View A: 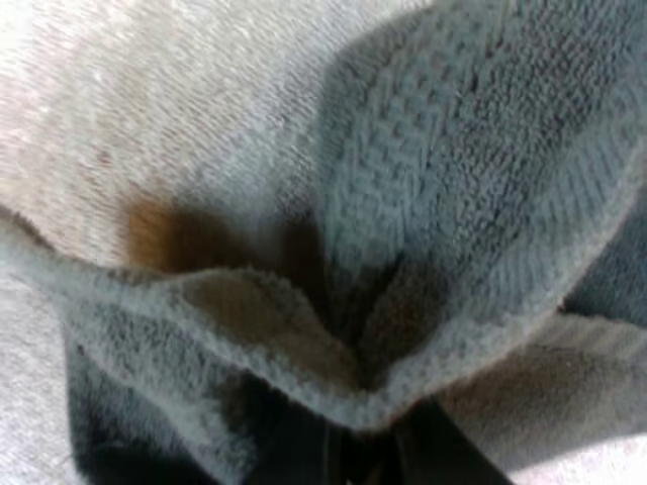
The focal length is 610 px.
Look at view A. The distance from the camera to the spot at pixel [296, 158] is 21.8 centimeters.
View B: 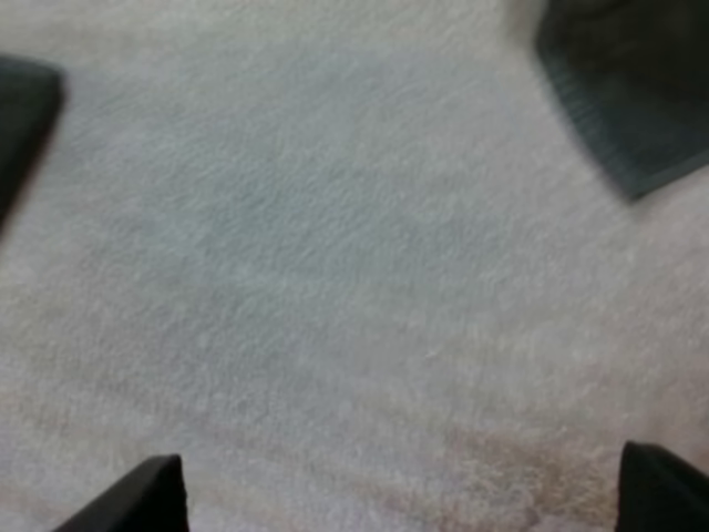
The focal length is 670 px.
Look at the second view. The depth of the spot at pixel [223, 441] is 37.4 centimeters.
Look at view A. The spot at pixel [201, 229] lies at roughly 22.2 centimeters from the camera.
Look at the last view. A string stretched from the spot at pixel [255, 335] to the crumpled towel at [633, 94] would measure 24.5 centimeters.
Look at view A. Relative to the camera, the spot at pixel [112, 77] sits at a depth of 21.6 centimeters.
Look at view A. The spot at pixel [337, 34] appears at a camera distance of 21.3 centimeters.
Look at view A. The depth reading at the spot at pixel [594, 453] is 23.1 centimeters.
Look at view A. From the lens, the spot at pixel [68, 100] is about 21.7 centimeters away.
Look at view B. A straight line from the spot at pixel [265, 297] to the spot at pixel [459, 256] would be 11.5 centimeters long.
